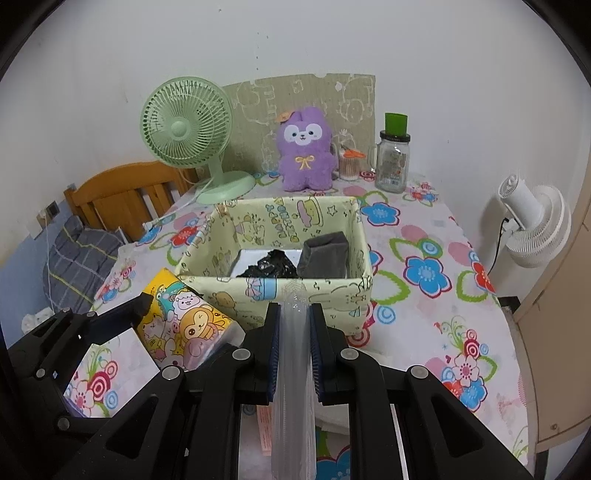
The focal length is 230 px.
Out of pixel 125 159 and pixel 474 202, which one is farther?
pixel 125 159

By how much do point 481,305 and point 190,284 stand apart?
37.5 centimetres

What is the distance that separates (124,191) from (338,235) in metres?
0.898

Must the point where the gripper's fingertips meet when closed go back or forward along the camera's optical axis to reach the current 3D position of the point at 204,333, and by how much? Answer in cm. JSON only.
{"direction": "back", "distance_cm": 2.6}

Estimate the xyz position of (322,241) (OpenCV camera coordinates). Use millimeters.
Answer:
(34, -14, 274)

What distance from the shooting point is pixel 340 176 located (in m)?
0.561

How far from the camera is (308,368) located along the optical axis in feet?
0.334

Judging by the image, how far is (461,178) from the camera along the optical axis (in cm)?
54.2

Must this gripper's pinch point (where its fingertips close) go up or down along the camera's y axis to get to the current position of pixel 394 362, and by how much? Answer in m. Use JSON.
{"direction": "down", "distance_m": 0.084}

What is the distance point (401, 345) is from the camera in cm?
22.7

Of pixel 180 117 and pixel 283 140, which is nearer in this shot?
pixel 180 117

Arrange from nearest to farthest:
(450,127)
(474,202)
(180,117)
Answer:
(180,117)
(450,127)
(474,202)

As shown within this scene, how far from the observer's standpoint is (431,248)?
340 millimetres

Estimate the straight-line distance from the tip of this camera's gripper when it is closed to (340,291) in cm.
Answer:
6.9

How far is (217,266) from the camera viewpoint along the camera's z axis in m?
0.292

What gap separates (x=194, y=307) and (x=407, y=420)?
0.368 ft

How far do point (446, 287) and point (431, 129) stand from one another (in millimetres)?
468

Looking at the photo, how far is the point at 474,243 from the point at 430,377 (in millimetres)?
898

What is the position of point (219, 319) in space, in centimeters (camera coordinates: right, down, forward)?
(-3.8, 3.4, 10.9)

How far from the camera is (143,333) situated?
0.358ft

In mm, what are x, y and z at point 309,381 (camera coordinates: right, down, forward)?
(8, 63, 99)

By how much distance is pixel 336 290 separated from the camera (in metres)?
0.186

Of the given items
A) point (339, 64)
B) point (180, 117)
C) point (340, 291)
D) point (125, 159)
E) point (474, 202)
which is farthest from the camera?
point (125, 159)

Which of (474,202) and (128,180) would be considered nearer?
(474,202)

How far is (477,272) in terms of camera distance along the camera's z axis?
28.5 cm

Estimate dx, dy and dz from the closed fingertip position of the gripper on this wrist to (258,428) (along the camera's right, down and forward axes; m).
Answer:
(-0.037, 0.138, 0.046)

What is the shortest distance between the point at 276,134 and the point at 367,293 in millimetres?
543
